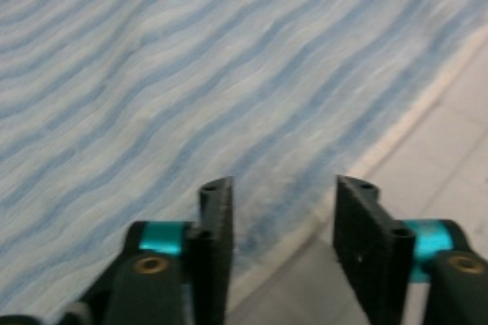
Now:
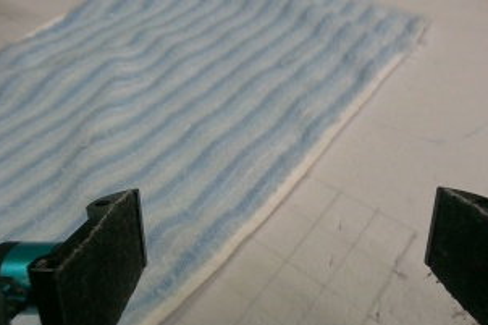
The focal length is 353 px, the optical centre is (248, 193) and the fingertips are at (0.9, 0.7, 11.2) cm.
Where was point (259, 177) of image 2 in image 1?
[372, 99]
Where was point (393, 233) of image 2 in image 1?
out of view
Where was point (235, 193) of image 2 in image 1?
[337, 121]
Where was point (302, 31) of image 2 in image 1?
out of view
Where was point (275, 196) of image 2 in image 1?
[395, 129]
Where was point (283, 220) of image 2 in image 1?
[407, 164]
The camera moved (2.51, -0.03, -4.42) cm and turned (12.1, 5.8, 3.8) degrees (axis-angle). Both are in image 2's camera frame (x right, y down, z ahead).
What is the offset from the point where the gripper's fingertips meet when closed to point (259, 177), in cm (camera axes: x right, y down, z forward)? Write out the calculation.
Match in image 1: (372, 99)
Lens distortion: small
Without the rotation = (372, 99) rotated by (-12.1, -5.8, -3.8) degrees = (326, 171)
Shift in x = 326 - 259 = 67 px
Pixels from centre = 326 - 248 = 78 px
Depth = (focal length × move right - pixels from centre × move ahead) / shift = (353 × 2.51 - 78 × (-4.42)) / 67 = (886.03 - (-344.76)) / 67 = 1230.79 / 67 = 18.4 cm
Right of the camera = (x - centre x) × depth / focal length = (259 - 248) × 18.4 / 353 = 0.6 cm
Down from the camera = (y - centre y) × depth / focal length = (177 - 193) × 18.4 / 353 = -0.8 cm
From the fingertips = (right, down, depth) - fingertips = (0.6, -0.8, 18.4) - (0.9, 0.7, 11.2) = (-0.3, -1.5, 7.2) cm
Between the fingers? no
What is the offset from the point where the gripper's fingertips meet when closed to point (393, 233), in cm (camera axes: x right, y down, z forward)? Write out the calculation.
Match in image 1: out of view, so can't triangulate
Estimated depth ≈ 16.2 cm
Right of the camera = (x - centre x) × depth / focal length = (393 - 248) × 16.2 / 353 = 6.7 cm
Down from the camera = (y - centre y) × depth / focal length = (233 - 193) × 16.2 / 353 = 1.8 cm
From the fingertips = (right, down, depth) - fingertips = (6.7, 1.8, 16.2) - (0.9, 0.7, 11.2) = (5.8, 1.1, 5.0) cm
Between the fingers? no
